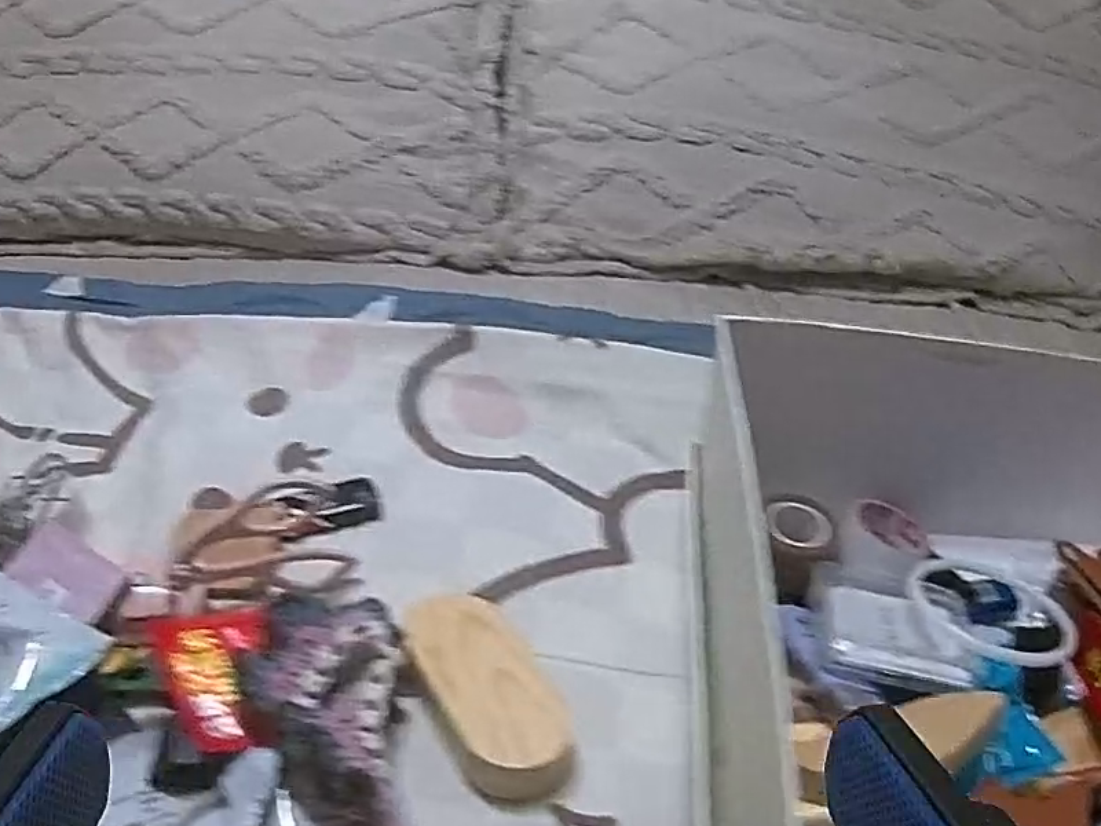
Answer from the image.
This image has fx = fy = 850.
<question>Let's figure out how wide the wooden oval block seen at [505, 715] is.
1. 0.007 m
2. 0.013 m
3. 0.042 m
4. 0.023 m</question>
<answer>3</answer>
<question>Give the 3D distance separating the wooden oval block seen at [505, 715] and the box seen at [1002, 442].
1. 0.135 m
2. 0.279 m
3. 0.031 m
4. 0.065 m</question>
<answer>2</answer>
